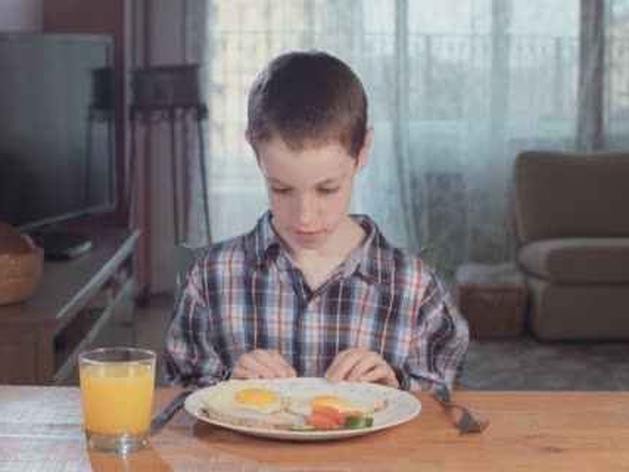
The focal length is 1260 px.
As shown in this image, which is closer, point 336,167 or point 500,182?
point 336,167

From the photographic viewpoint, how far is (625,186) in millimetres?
5743

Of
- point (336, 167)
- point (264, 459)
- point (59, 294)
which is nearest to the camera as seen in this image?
point (264, 459)

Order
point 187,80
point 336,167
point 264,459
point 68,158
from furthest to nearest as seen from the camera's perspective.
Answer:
point 187,80, point 68,158, point 336,167, point 264,459

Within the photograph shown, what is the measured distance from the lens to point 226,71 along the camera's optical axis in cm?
618

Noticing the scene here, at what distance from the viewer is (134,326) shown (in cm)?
520

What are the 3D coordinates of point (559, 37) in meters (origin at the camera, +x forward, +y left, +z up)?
(6.29, -1.22, 0.99)

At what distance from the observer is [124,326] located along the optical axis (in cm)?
458

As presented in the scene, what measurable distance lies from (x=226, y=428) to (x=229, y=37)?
16.5 feet

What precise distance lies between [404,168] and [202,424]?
5.07m

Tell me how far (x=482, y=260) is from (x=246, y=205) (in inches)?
48.8

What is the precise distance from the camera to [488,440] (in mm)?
1246

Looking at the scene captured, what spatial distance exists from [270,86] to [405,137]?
478 cm

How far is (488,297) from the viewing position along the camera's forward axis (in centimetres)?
534

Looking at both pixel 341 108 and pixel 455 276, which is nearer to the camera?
pixel 341 108

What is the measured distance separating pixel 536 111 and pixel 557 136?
165 millimetres

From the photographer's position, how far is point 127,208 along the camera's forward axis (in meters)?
5.68

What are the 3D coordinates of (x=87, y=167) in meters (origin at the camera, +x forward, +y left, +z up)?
(4.64, 0.84, 0.25)

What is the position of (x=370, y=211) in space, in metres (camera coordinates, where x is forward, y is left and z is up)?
(6.32, -0.28, 0.12)

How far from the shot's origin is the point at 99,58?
476 centimetres

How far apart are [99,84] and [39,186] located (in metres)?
0.84

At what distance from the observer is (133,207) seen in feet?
20.1

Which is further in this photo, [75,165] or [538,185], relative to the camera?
[538,185]
